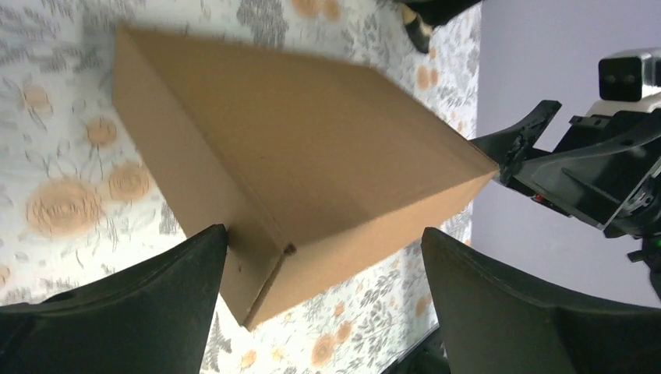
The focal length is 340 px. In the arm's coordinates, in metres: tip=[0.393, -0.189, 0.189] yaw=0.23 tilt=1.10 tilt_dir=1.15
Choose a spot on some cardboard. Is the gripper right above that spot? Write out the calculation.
Cardboard: pixel (297, 153)
Spot straight below the gripper: (327, 232)
Offset right in the image ≈ 0.008 m, ignoring height (the point only appears left of the landing spot because of the viewpoint)
Offset up in the image ≈ 0.036 m
Image right, in the arm's axes = (cos(yaw), sin(yaw)) = (cos(0.23), sin(0.23)) = (0.974, 0.228)
Image up, in the arm's axes = (-sin(yaw), cos(yaw)) = (-0.228, 0.974)
Move = offset right × image right + offset up × image up = 0.008 × (0.974, 0.228) + 0.036 × (-0.228, 0.974) = (0.000, 0.037) m
New position = tip + move = (0.393, -0.189) + (0.000, 0.037) = (0.393, -0.152) m
Distance to move = √(0.000² + 0.037²) = 0.037 m
Lined up (within 0.02 m)? 0.037 ≥ 0.02, so no
